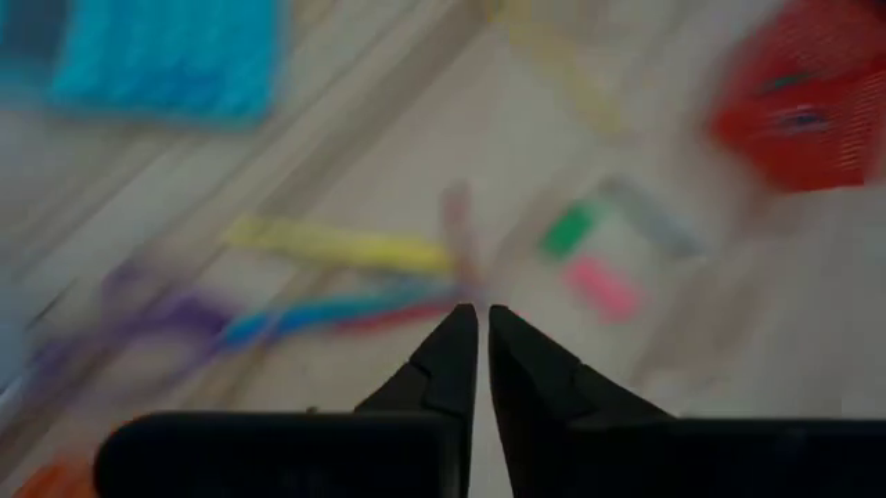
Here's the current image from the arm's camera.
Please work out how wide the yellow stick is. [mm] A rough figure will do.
25

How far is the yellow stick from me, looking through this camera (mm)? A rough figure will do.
281

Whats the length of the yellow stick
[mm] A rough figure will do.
142

